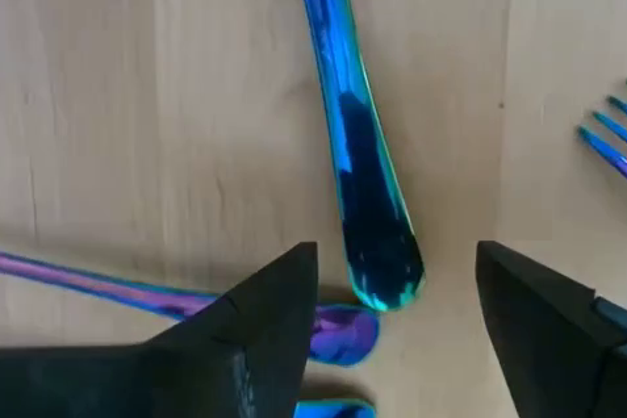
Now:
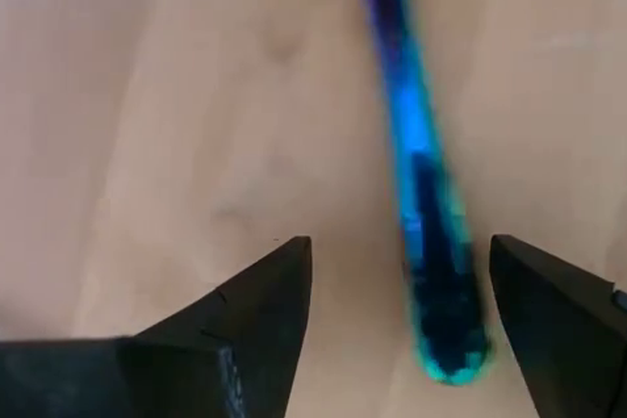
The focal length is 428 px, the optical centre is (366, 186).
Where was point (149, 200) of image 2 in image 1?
[186, 86]
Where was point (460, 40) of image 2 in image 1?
out of view
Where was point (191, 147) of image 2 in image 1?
[218, 14]
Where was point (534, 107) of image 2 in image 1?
out of view
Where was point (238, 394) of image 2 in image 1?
on the gripper
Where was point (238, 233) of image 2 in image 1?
[298, 96]
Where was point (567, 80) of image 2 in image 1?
out of view
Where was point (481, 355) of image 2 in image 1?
moved
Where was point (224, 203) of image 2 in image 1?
[273, 67]
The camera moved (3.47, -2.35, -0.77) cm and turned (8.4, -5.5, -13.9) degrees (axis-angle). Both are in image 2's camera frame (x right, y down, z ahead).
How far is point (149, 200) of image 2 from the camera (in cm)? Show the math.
Match in image 1: (186, 86)
Lens distortion: small
With the camera's turn undone = (186, 86) rotated by (-8.4, 5.5, 13.9) degrees = (256, 119)
Disparity in x = 256 - 149 = 107 px
Pixels from centre = 256 - 366 = -110 px
Depth = (focal length * move right - pixels from centre * move ahead) / disparity = (428 * 3.47 - (-110) * (-0.77)) / 107 = (1485.16 - 84.7) / 107 = 1400.46 / 107 = 13.1 cm
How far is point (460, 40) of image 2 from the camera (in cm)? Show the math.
Match in image 1: out of view, so can't triangulate
Depth by eye ~ 11.8 cm
